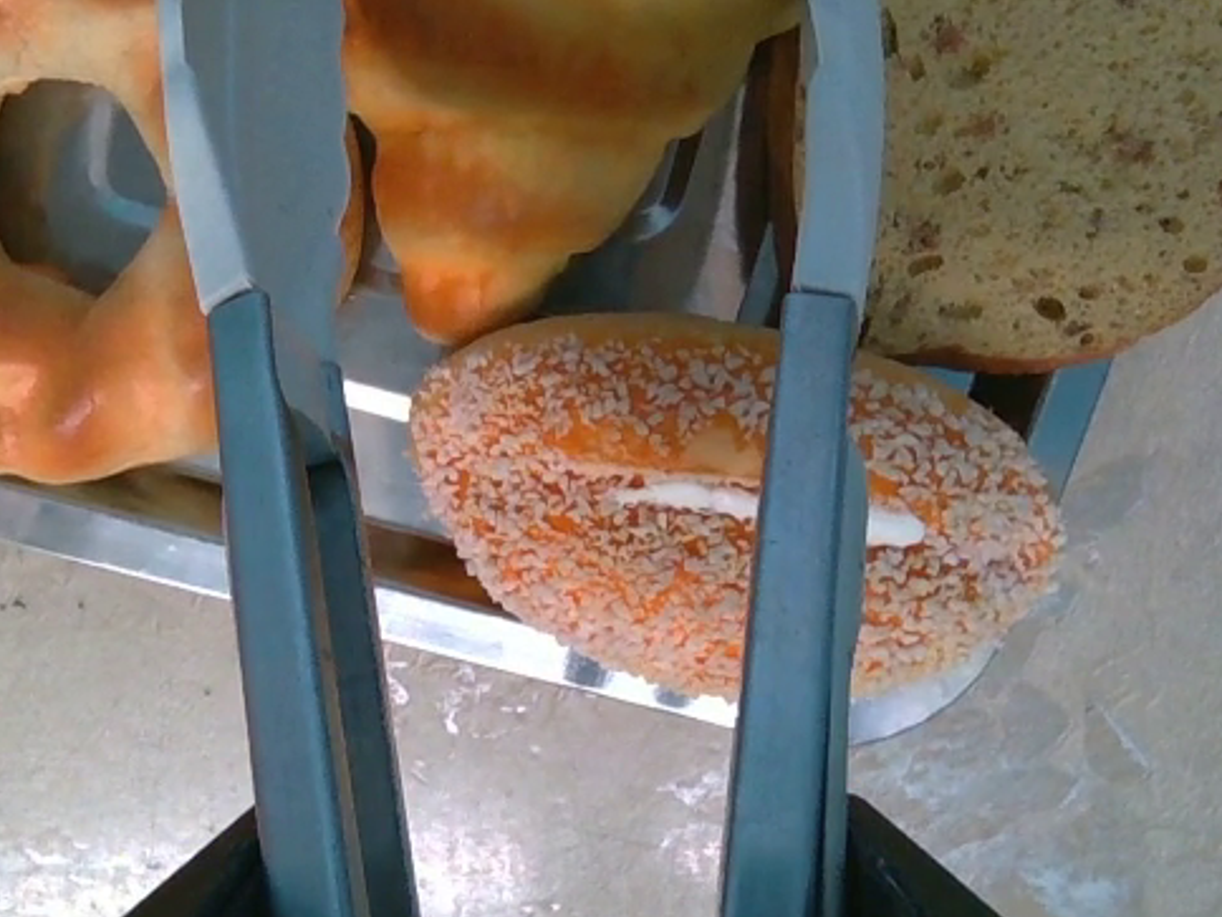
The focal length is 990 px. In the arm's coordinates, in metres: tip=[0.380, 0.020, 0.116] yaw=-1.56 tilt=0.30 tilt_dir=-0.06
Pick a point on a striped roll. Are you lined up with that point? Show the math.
Striped roll: at (544, 61)
Spot straight below the gripper: (550, 638)
Offset right in the picture ≈ 0.000 m
Offset up in the picture ≈ 0.087 m
Picture right, in the arm's axes = (cos(yaw), sin(yaw)) = (cos(-1.56), sin(-1.56)) = (0.011, -1.000)
Picture up, in the arm's axes = (-sin(yaw), cos(yaw)) = (1.000, 0.011)
Move = offset right · picture right + offset up · picture up = 0.000 · (0.011, -1.000) + 0.087 · (1.000, 0.011) = (0.087, 0.001) m
New position = tip + move = (0.380, 0.020) + (0.087, 0.001) = (0.467, 0.021) m
Distance to move = √(0.087² + 0.001²) = 0.087 m
Lined up (within 0.02 m)? 0.087 ≥ 0.02, so no
